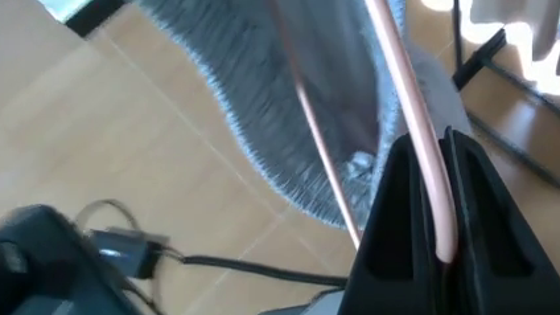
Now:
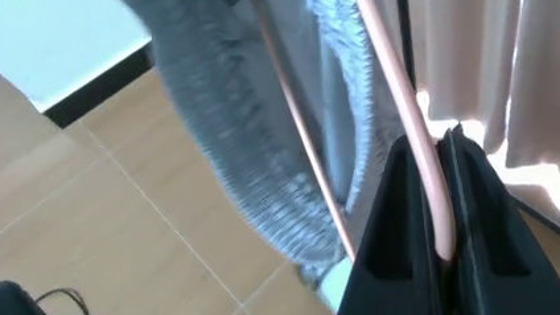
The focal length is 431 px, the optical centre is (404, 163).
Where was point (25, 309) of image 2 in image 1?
[66, 235]
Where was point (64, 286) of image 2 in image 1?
[108, 197]
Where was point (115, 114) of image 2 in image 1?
[135, 22]
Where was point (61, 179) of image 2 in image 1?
[91, 92]
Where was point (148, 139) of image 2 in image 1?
[172, 49]
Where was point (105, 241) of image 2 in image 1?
[141, 154]
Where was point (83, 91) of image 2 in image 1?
out of view
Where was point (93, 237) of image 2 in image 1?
[129, 150]
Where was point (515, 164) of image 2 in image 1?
out of view
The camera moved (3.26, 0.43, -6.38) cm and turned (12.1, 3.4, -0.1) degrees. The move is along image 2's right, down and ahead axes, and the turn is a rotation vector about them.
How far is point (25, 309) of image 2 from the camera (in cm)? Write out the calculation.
Same point in image 1: (66, 235)
Lens distortion: too large to triangulate
Depth by eye ≈ 44.2 cm
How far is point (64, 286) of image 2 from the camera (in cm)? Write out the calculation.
Same point in image 1: (108, 197)
Lens distortion: too large to triangulate
Depth by eye ≈ 125.3 cm
